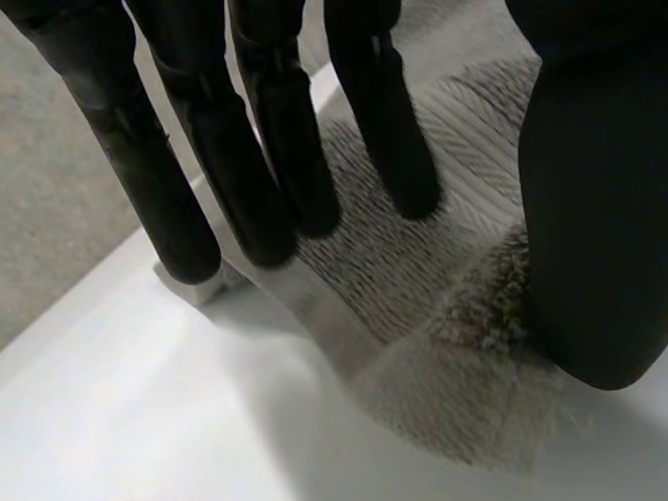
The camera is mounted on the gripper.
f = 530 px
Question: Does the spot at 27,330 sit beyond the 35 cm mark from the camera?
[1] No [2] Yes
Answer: 2

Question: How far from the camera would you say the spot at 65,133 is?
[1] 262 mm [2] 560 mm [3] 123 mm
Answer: 2

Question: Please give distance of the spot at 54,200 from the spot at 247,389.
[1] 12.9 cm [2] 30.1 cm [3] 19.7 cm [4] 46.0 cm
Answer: 4

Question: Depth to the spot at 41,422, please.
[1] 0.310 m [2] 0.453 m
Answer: 1

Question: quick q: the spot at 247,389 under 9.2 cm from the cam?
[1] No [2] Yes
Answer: 1

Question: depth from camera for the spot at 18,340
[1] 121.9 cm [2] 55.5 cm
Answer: 2

